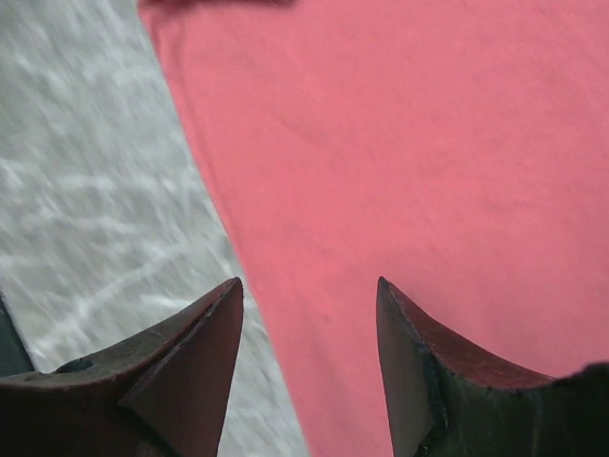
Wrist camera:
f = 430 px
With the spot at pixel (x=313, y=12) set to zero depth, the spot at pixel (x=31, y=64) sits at forty-three millimetres.
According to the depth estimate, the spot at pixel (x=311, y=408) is two hundred eighty millimetres from the camera.
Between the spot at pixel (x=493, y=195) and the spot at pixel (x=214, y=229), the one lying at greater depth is the spot at pixel (x=214, y=229).
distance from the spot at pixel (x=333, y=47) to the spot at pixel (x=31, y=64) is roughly two hundred six millimetres
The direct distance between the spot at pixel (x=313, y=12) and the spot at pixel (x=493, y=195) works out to one hundred fifty millimetres.
